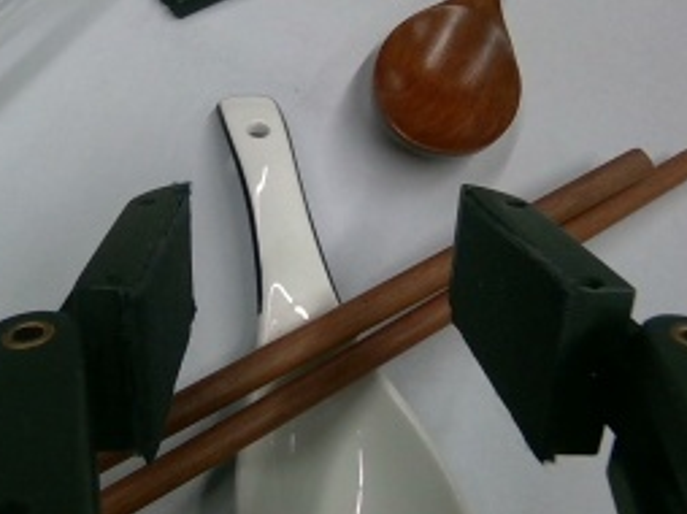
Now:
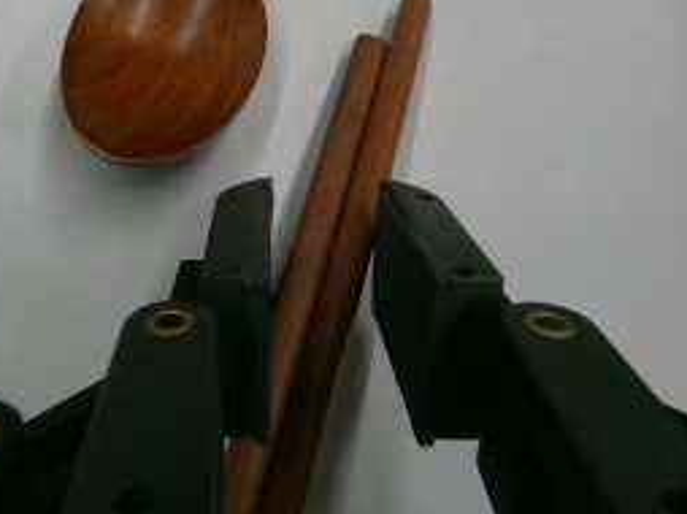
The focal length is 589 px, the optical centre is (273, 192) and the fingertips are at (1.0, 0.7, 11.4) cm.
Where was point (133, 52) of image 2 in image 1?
[421, 79]
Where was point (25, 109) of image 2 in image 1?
[324, 101]
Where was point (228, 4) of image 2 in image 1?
[491, 66]
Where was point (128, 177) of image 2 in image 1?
[392, 166]
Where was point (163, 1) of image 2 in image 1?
[451, 49]
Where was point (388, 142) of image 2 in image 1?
[606, 221]
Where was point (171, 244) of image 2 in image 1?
[420, 221]
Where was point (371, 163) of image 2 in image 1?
[581, 227]
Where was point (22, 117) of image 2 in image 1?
[321, 106]
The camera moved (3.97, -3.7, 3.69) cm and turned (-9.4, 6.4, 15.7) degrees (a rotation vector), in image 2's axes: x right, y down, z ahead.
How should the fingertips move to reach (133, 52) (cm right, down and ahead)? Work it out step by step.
Match in image 1: (421, 79)
Lens distortion: small
With the camera's turn undone = (421, 79) rotated by (9.4, -6.4, -15.7) degrees = (309, -50)
Disparity in x = 309 − 133 = 176 px
Pixels from centre = 309 − 273 = 36 px
Depth = (focal length × move right − pixels from centre × move ahead) ÷ disparity = (589 × 3.97 − 36 × 3.69) ÷ 176 = (2338.33 − 132.84) ÷ 176 = 2205.49 ÷ 176 = 12.5 cm
Right of the camera = (x − centre x) × depth ÷ focal length = (133 − 273) × 12.5 ÷ 589 = -3.0 cm
Down from the camera = (y − centre y) × depth ÷ focal length = (52 − 192) × 12.5 ÷ 589 = -3.0 cm
Offset = (right, down, depth) − fingertips = (-3.0, -3.0, 12.5) − (1.0, 0.7, 11.4) = (-4.0, -3.7, 1.1) cm
Between the fingers? no
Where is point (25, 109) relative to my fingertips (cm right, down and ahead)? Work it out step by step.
Match in image 1: (324, 101)
Lens distortion: small
With the camera's turn undone = (324, 101) rotated by (9.4, -6.4, -15.7) degrees = (218, -2)
Disparity in x = 218 − 25 = 193 px
Pixels from centre = 218 − 273 = -55 px
Depth = (focal length × move right − pixels from centre × move ahead) ÷ disparity = (589 × 3.97 − (-55) × 3.69) ÷ 193 = (2338.33 − (-202.95)) ÷ 193 = 2541.28 ÷ 193 = 13.2 cm
Right of the camera = (x − centre x) × depth ÷ focal length = (25 − 273) × 13.2 ÷ 589 = -5.6 cm
Down from the camera = (y − centre y) × depth ÷ focal length = (109 − 192) × 13.2 ÷ 589 = -1.9 cm
Offset = (right, down, depth) − fingertips = (-5.6, -1.9, 13.2) − (1.0, 0.7, 11.4) = (-6.6, -2.6, 1.8) cm
Between the fingers? no
